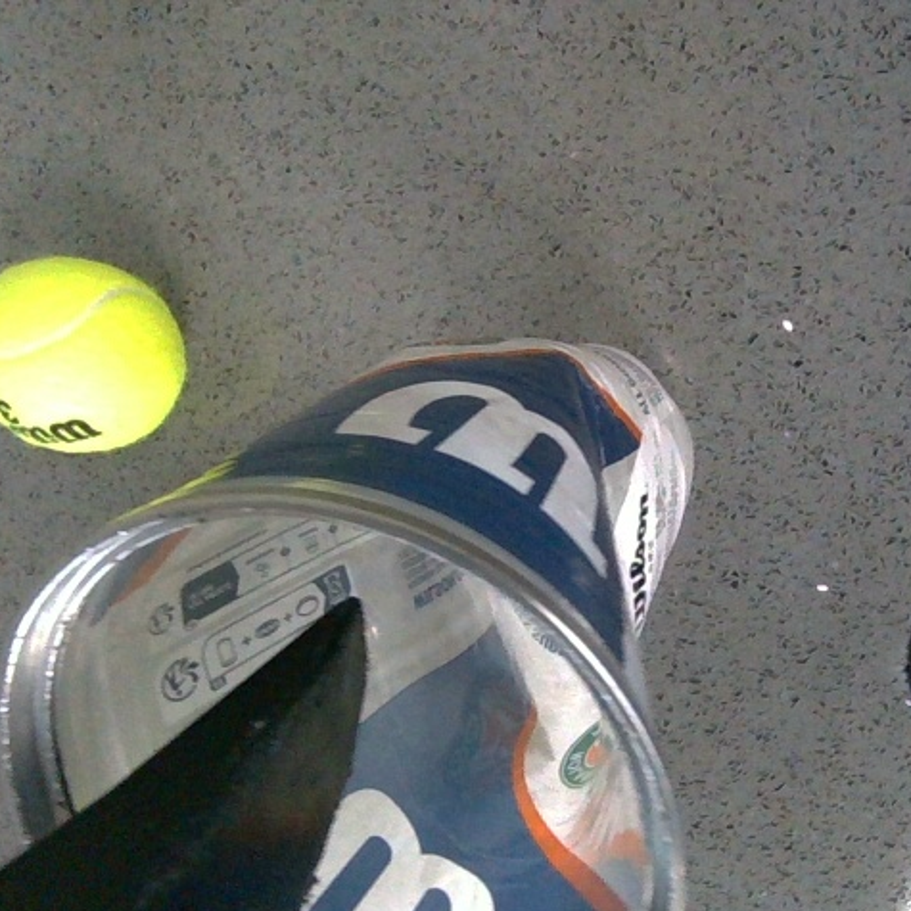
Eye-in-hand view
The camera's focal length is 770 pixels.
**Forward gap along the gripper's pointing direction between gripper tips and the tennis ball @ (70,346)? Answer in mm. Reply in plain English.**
Depth-wise, along the approach, the tennis ball @ (70,346) lies in front of the fingers by 152 millimeters.

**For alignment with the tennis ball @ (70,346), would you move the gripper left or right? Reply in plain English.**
The tennis ball @ (70,346) is positioned to the gripper's left.

